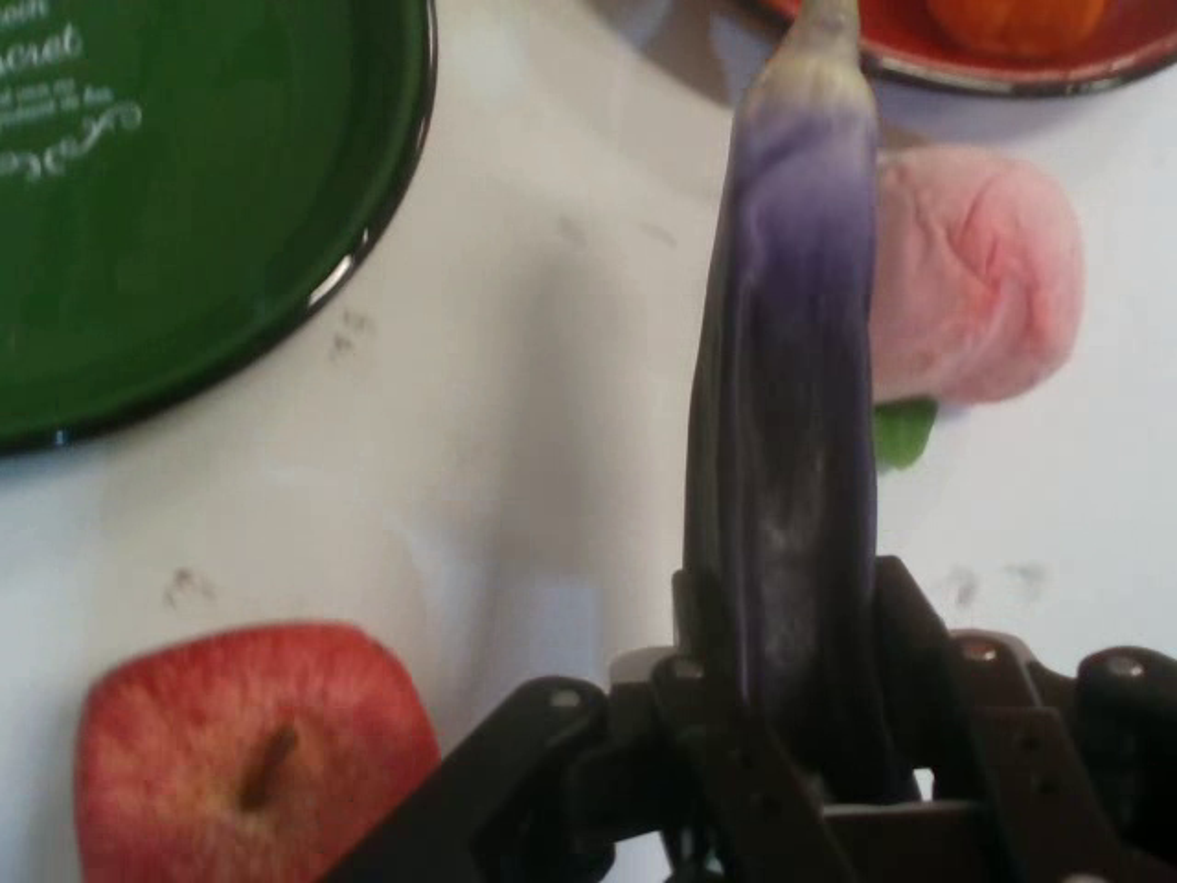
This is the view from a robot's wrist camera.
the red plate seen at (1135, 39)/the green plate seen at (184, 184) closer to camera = The green plate
